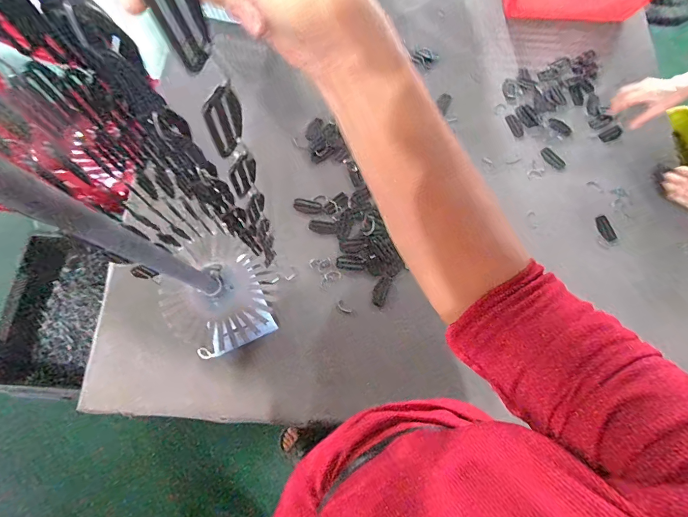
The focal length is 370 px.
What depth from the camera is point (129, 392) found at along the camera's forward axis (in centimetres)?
70.9

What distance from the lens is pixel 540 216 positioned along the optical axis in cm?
83.4

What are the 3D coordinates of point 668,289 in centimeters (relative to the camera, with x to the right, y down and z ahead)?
(69.2, 6.6, 77.4)

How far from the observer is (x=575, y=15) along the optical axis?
37.56 inches

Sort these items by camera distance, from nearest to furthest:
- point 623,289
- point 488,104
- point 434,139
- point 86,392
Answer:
point 434,139
point 86,392
point 623,289
point 488,104

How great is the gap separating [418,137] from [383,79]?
0.122 ft

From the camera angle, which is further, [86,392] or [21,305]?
[21,305]

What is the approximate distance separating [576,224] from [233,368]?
2.605ft

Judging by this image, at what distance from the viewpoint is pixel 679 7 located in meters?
1.79

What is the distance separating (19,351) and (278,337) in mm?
611

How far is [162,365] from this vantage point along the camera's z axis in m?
0.73

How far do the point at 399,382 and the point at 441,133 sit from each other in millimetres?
585

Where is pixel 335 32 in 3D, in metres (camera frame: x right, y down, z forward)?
(-0.004, -0.098, 0.160)

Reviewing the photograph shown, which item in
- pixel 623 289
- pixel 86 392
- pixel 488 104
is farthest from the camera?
pixel 488 104

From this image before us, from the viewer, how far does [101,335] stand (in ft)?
2.43

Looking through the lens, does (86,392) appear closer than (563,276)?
Yes

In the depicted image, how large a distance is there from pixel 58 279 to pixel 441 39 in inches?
44.77

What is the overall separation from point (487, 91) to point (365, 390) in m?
0.74

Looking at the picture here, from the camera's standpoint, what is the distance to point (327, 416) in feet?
2.25

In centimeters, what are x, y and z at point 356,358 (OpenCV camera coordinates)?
(2.5, 19.6, 72.1)

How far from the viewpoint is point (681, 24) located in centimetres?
187.0

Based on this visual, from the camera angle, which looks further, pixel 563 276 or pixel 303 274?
pixel 563 276

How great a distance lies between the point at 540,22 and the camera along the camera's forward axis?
0.97 metres
